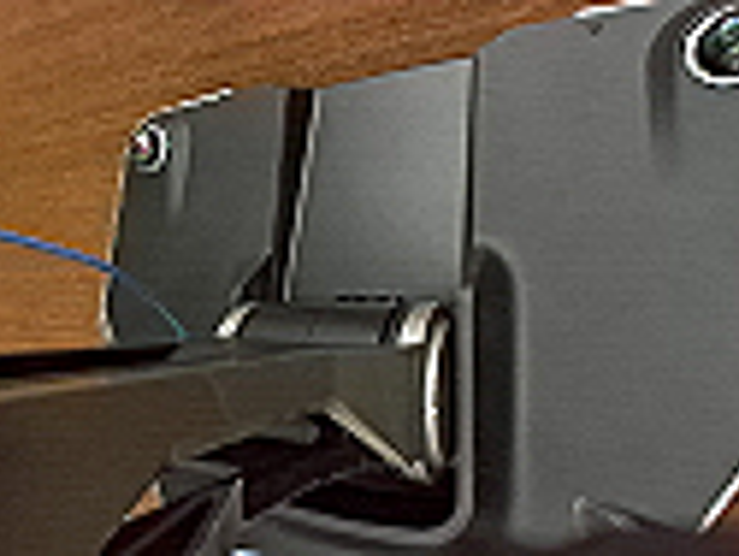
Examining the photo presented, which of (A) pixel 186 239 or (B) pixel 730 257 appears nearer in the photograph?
(B) pixel 730 257

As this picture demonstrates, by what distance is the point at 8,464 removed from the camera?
0.126 m

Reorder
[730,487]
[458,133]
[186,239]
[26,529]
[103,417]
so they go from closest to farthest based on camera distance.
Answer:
[26,529] → [103,417] → [730,487] → [458,133] → [186,239]

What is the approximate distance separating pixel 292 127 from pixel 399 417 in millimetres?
336

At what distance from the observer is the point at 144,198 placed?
59.4cm

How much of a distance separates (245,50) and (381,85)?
1.087 feet

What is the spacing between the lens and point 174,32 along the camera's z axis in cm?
83.4

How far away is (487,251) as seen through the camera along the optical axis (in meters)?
0.429

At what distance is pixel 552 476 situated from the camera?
1.280 ft

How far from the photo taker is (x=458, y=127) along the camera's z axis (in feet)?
1.648

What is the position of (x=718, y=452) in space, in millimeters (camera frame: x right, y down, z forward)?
(225, 113, 364)

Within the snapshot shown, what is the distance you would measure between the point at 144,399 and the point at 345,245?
0.360 m

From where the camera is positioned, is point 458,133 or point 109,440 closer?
point 109,440

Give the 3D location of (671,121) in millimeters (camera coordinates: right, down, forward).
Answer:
(216, -113, 403)

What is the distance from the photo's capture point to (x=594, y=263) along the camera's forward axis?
407mm

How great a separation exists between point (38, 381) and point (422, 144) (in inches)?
16.60

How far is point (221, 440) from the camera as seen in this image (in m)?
0.201

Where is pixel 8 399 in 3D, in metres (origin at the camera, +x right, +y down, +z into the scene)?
(-0.092, 0.031, 0.130)

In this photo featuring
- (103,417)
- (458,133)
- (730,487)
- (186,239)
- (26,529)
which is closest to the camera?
(26,529)

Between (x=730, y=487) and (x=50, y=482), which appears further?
(x=730, y=487)

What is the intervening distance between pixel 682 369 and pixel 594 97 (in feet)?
0.691

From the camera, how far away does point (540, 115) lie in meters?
0.438

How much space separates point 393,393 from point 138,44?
802 millimetres
